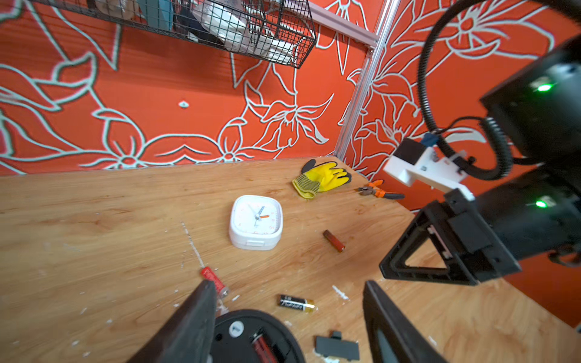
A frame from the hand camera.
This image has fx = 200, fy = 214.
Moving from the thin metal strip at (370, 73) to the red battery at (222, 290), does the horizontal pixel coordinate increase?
no
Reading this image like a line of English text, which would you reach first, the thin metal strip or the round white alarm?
the round white alarm
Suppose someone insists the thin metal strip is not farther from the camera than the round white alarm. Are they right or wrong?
wrong
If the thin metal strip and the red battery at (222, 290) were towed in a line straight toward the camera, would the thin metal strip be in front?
no
